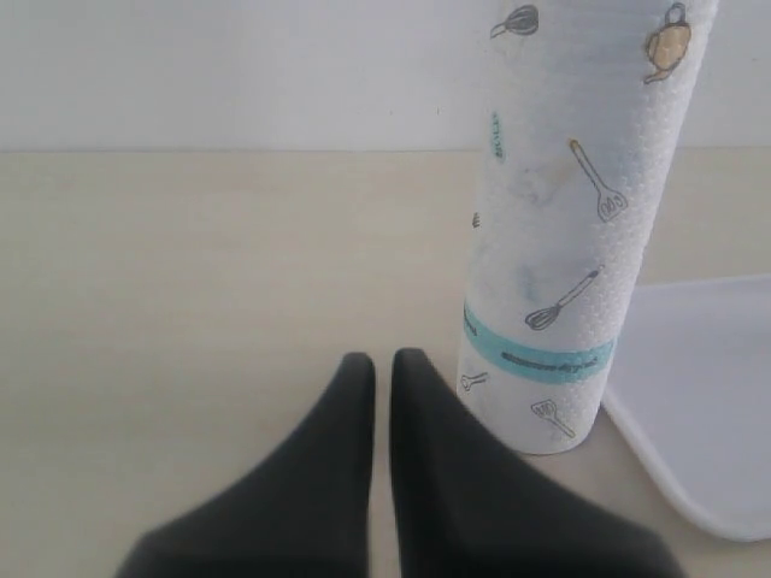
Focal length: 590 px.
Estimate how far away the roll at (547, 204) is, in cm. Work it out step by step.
True span ≈ 7.7 cm
Opposite edges: (480, 185), (650, 235)
Apparent span = sqrt((650 - 480)^2 + (235 - 185)^2) = 177 px
Distance from the camera = focal length * true span / apparent span = 590 * 7.7 / 177 = 25.7 cm
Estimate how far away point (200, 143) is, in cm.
65.2
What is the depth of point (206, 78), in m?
0.614
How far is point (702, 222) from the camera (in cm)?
55.6
